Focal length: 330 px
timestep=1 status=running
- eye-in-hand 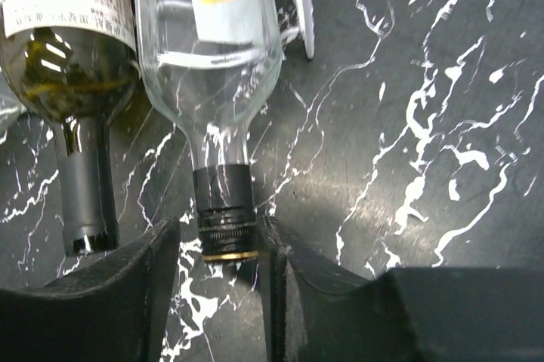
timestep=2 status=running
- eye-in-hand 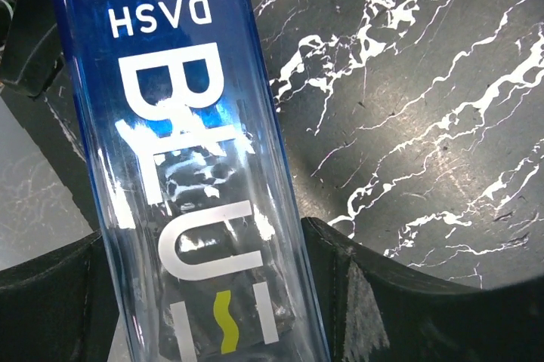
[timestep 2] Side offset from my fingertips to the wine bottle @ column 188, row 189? Lining my fingers up with the wine bottle @ column 188, row 189 takes a sideways move of 0.3 in to the left.
